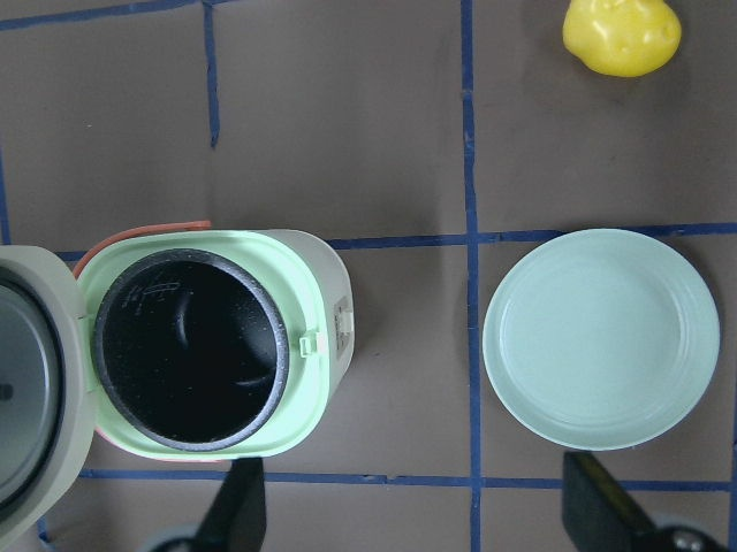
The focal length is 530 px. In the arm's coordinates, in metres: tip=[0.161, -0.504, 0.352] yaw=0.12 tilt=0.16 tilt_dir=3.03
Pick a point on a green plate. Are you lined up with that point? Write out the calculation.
Green plate: pixel (602, 322)
Where the gripper would land: (440, 315)
Error right in the image ≈ 0.146 m
Error up in the image ≈ -0.006 m
Image right, in the arm's axes = (cos(yaw), sin(yaw)) = (cos(0.12), sin(0.12)) = (0.993, 0.120)
Image up, in the arm's axes = (-sin(yaw), cos(yaw)) = (-0.120, 0.993)
Move = error right * image right + error up * image up = 0.146 * (0.993, 0.120) + (-0.006) * (-0.120, 0.993) = (0.146, 0.012) m
New position = tip + move = (0.161, -0.504) + (0.146, 0.012) = (0.307, -0.492) m
Length of the move = sqrt(0.146^2 + 0.012^2) = 0.146 m
Lined up (within 0.02 m)? 0.146 >= 0.02, so no
